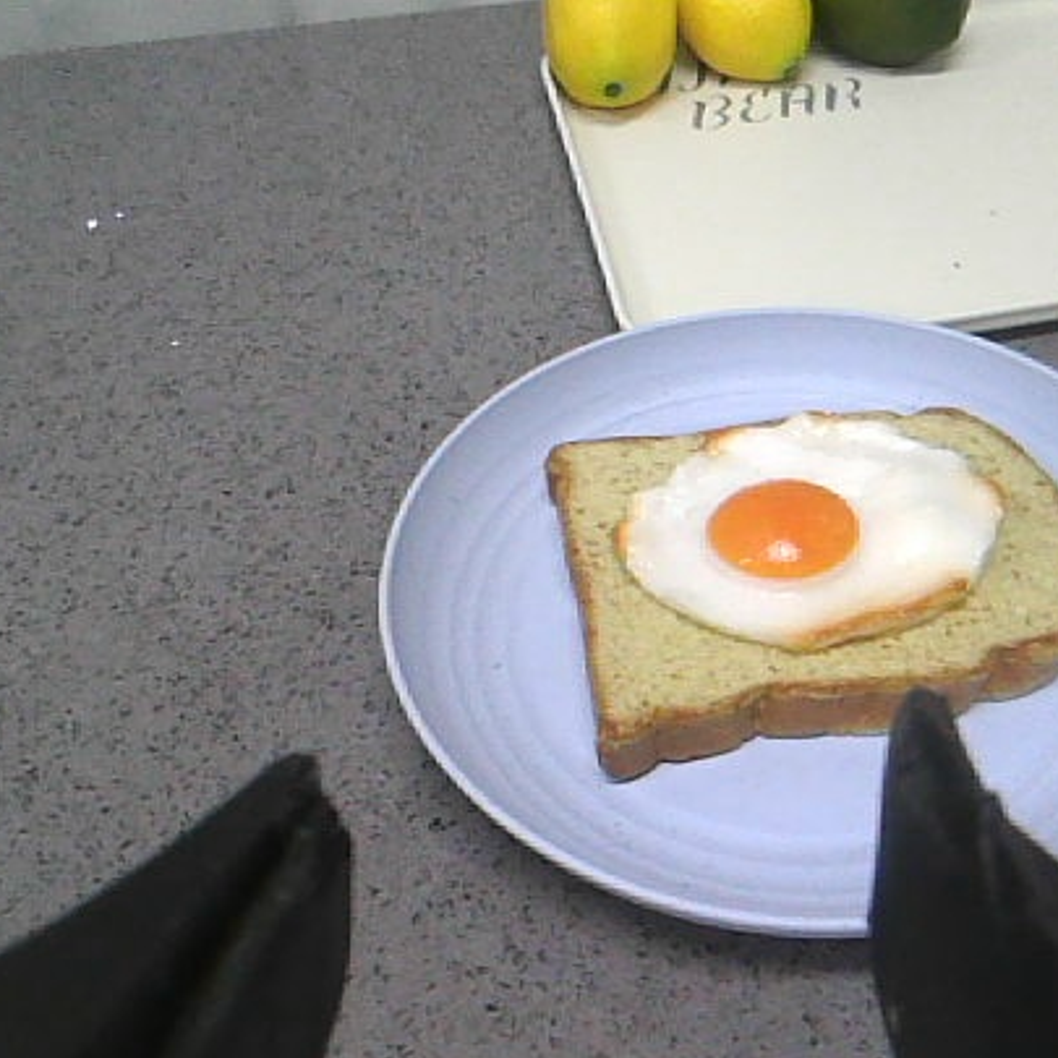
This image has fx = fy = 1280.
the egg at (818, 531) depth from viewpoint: 34 centimeters
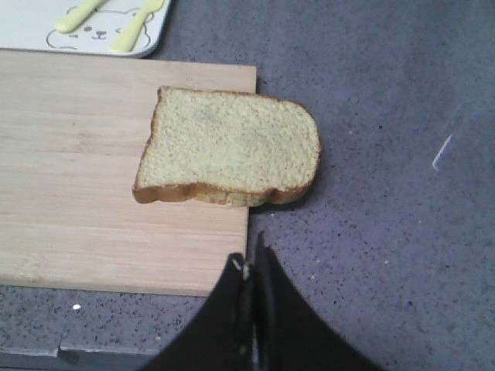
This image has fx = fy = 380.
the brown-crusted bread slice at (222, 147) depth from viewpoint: 30 centimeters
